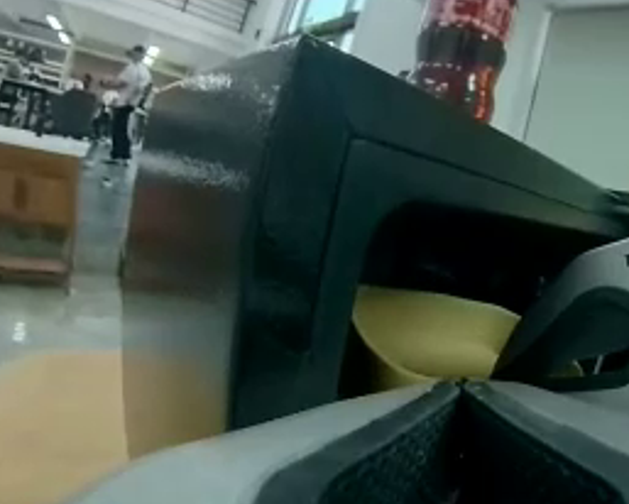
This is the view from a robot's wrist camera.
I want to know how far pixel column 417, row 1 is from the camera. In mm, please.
Pixel column 417, row 1 has a depth from the camera of 2801mm.
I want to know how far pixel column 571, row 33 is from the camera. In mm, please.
Pixel column 571, row 33 has a depth from the camera of 1797mm.
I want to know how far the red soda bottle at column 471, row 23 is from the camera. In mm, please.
The red soda bottle at column 471, row 23 has a depth from the camera of 180mm.
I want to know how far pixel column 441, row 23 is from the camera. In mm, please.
Pixel column 441, row 23 has a depth from the camera of 191mm.
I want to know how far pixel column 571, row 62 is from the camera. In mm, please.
Pixel column 571, row 62 has a depth from the camera of 1822mm.
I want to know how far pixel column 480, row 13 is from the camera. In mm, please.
Pixel column 480, row 13 has a depth from the camera of 175mm.
